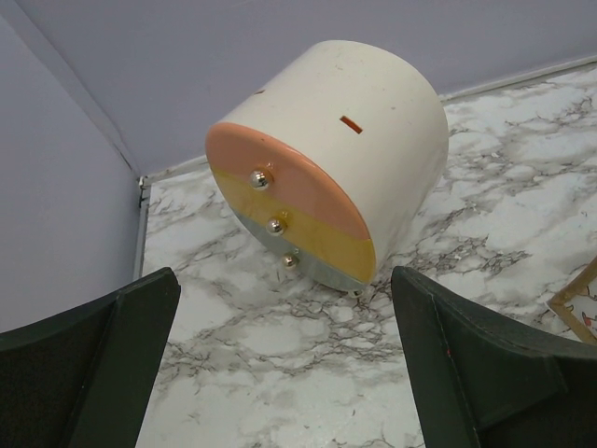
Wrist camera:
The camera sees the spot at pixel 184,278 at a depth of 55.4 cm.
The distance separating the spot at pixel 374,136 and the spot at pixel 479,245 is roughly 26.8 cm.
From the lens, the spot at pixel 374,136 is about 32.6 cm away.
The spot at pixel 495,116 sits 63.1 cm from the camera.
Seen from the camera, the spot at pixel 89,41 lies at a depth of 53.0 cm.
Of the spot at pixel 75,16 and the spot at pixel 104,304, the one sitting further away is the spot at pixel 75,16.
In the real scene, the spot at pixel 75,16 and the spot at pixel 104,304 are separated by 57.5 cm, point to point.
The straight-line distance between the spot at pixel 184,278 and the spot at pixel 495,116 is 58.8 cm.
